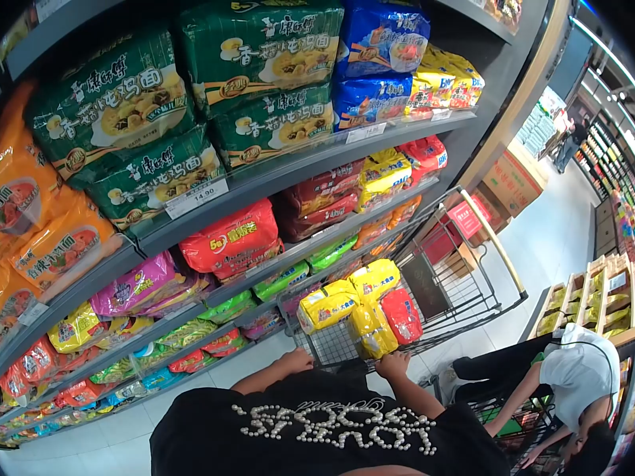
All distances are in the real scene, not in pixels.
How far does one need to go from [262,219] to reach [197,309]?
1.286ft

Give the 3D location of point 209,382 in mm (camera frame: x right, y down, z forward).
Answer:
(-684, 907, 1233)

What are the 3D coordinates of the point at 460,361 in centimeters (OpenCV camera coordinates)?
(104.3, 85.8, 136.0)

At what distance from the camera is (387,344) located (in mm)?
857

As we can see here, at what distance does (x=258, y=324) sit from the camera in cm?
116.4

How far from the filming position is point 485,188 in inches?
59.47

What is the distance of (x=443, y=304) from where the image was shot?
2.985 ft

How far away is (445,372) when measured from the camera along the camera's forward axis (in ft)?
4.58

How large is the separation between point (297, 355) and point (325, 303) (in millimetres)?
297

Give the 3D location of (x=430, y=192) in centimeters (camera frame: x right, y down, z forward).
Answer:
(54.4, -22.6, 107.1)

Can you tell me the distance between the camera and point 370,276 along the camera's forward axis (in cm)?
104.4

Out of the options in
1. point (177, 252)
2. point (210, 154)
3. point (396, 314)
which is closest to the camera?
point (210, 154)

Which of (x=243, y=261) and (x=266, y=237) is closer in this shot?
(x=266, y=237)

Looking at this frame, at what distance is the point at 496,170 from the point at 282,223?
1.52 m

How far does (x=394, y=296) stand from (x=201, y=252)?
33.87 inches

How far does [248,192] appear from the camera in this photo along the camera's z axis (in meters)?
0.39

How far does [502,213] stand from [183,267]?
204.4 cm

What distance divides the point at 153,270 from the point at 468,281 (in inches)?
39.00

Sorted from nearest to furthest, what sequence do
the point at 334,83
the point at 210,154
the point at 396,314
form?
the point at 210,154, the point at 334,83, the point at 396,314

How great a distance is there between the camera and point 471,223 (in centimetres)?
138.5

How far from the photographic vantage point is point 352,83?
0.33 metres

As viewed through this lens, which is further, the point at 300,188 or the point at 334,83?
the point at 300,188

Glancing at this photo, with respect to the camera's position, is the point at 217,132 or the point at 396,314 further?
the point at 396,314
